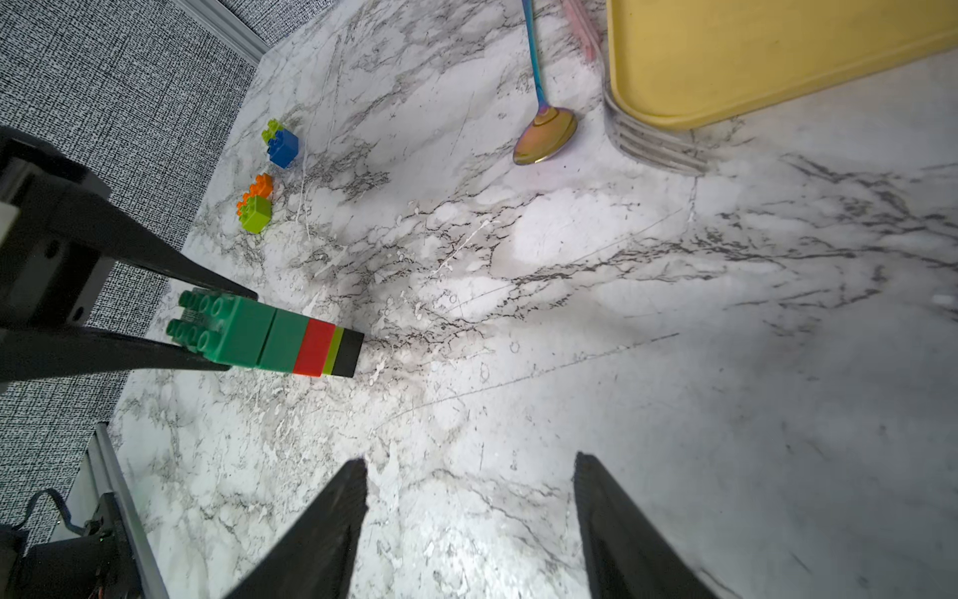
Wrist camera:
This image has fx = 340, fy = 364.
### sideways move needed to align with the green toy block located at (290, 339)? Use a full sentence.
The left/right gap between the gripper fingers and the green toy block located at (290, 339) measures 10.7 centimeters left.

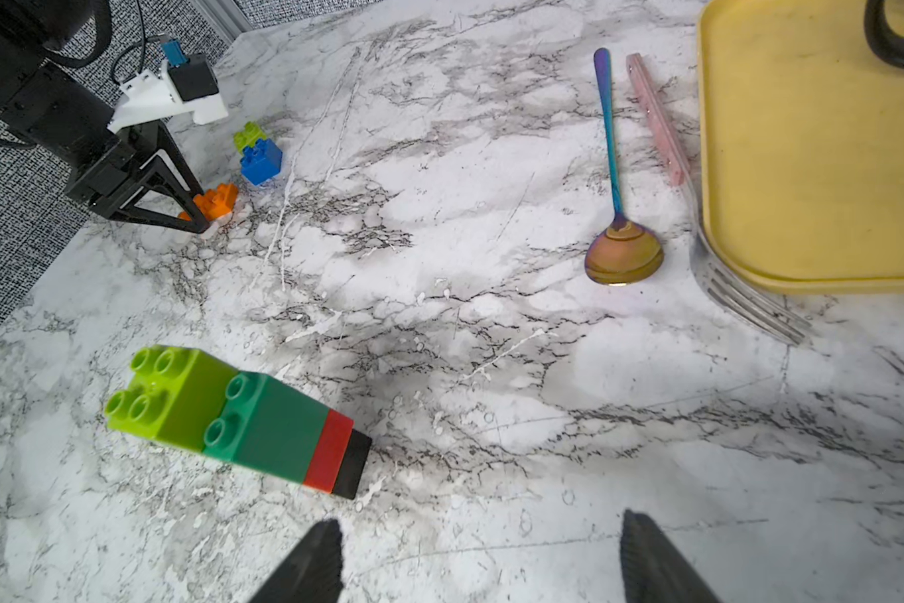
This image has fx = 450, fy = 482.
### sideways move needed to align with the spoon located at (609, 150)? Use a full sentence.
The left/right gap between the gripper fingers and the spoon located at (609, 150) measures 8.2 centimeters right.

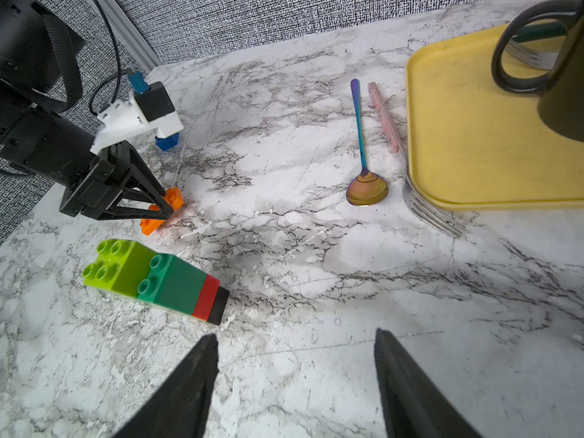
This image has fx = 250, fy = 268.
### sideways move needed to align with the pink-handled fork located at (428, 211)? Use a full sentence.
The left/right gap between the gripper fingers and the pink-handled fork located at (428, 211) measures 11.3 centimeters right.

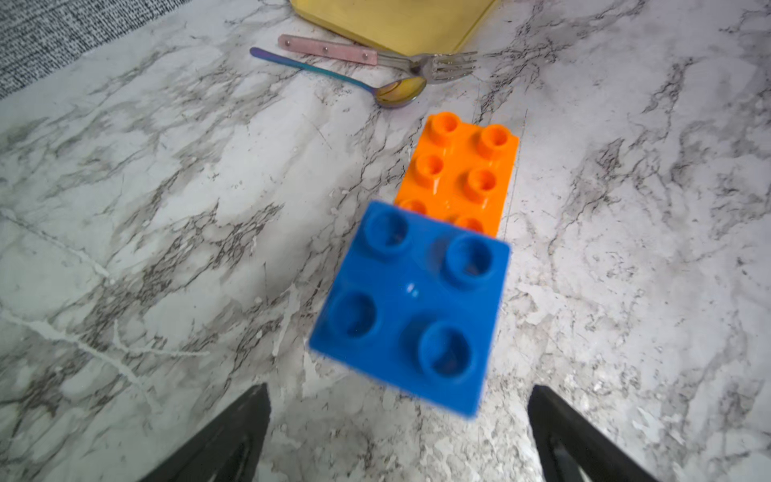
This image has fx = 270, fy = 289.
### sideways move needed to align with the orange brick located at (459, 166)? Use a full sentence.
The left/right gap between the gripper fingers and the orange brick located at (459, 166) measures 1.9 centimeters right.

